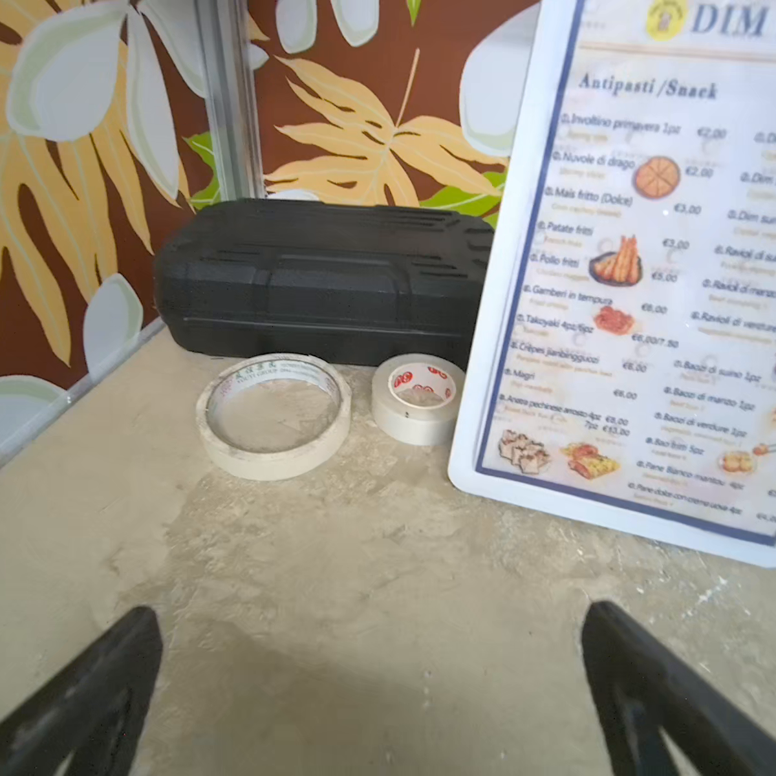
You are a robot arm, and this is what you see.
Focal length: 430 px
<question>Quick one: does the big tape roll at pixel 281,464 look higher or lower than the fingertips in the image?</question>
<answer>Higher</answer>
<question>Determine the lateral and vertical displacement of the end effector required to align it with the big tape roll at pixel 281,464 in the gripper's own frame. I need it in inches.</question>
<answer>Left 2.0in, then down 2.1in</answer>
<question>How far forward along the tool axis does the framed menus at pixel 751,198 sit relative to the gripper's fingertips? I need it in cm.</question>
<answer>About 11.2cm</answer>
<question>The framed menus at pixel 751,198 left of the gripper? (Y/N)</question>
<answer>N</answer>
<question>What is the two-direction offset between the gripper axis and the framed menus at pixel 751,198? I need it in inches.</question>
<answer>Right 5.6in, then up 2.9in</answer>
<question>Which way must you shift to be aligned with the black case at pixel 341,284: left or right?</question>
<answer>Left</answer>
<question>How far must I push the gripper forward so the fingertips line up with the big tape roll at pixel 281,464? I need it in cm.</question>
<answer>About 12.8cm</answer>
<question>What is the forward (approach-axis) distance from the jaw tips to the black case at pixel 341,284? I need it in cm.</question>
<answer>About 20.9cm</answer>
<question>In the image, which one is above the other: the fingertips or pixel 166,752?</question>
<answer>The fingertips</answer>
